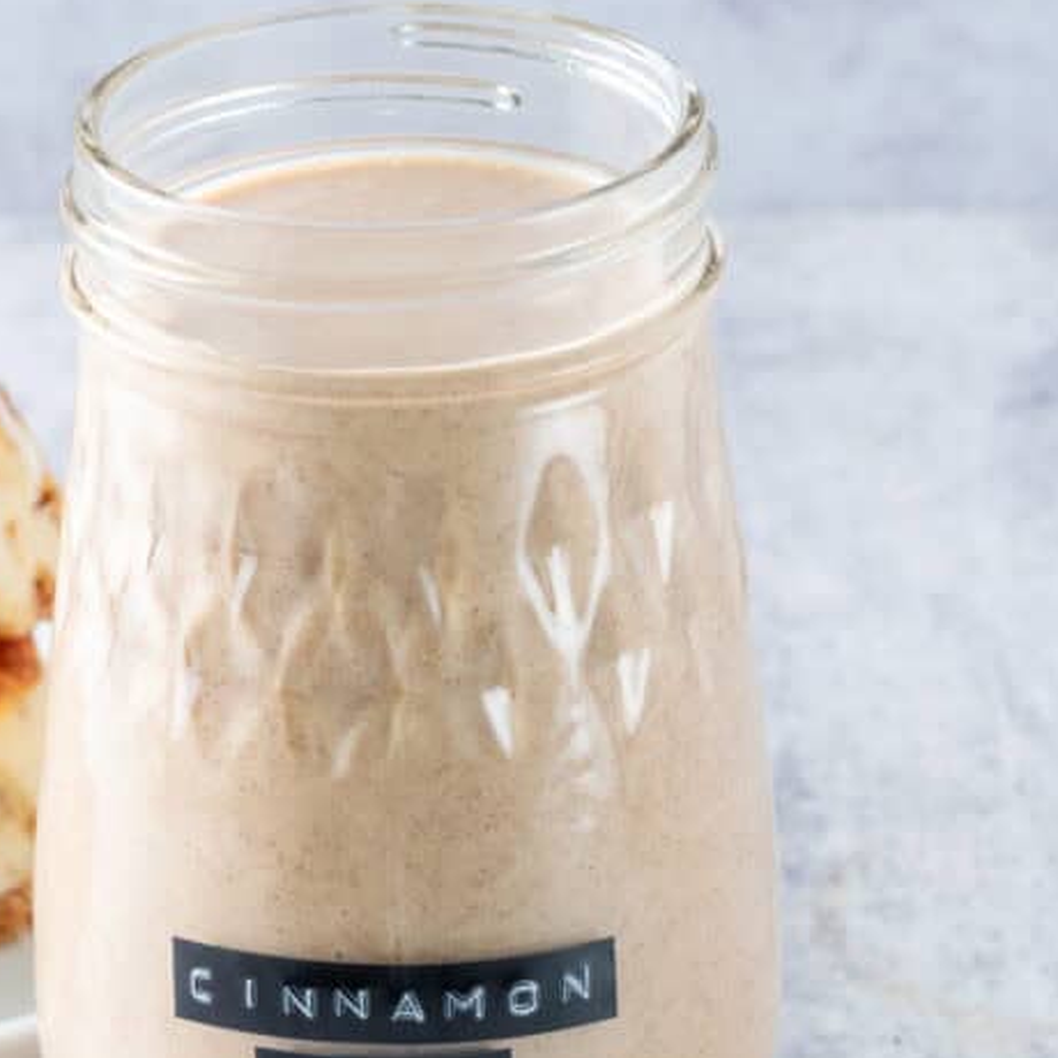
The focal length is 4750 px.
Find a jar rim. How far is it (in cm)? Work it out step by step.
Pixel: (433, 19)
Edge pixels: (79, 116), (704, 106)
Size in pixels = √((704 - 79)² + (116 - 106)²) = 625 px
Physical size ≈ 7.2 cm
Depth = focal length · physical size / size in pixels = 4750 · 7.2 / 625 = 54.7 cm
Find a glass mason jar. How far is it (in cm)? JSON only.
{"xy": [405, 686], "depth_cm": 53.0}
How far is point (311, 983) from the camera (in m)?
0.541
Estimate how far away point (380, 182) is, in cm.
55.6
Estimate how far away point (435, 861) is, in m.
0.536
